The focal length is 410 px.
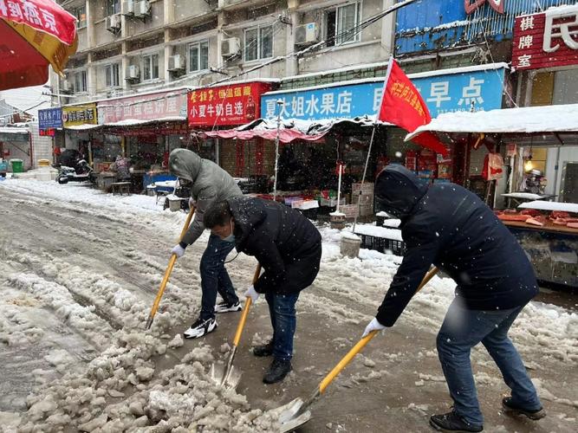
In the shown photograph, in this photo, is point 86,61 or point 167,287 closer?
point 167,287

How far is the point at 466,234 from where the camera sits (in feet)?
8.19

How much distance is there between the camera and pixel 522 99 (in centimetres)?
908

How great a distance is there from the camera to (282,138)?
1008 centimetres

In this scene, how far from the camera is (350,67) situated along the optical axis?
12.0m

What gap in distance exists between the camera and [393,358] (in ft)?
12.8

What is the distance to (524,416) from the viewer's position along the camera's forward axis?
3051 mm

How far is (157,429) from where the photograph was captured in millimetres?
2765

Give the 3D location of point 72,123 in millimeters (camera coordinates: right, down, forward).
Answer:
(-12241, -5263, 22956)

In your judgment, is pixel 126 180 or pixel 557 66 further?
pixel 126 180

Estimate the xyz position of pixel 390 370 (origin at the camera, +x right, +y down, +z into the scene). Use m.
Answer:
(0.93, 1.41, 3.72)

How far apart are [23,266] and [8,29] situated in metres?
4.06

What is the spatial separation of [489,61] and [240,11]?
998cm

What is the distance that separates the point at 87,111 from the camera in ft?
71.2

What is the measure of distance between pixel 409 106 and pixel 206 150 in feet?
39.7

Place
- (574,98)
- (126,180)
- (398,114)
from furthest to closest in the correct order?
(126,180) → (574,98) → (398,114)

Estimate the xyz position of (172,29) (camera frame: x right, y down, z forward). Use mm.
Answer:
(-5225, -8341, 18151)

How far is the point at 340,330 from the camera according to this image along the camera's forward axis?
4547mm

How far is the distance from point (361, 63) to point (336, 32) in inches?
69.9

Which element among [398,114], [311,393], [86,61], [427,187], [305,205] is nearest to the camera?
[427,187]

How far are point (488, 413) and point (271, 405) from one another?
165 cm

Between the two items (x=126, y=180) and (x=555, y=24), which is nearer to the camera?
(x=555, y=24)

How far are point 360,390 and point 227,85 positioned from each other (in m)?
12.6
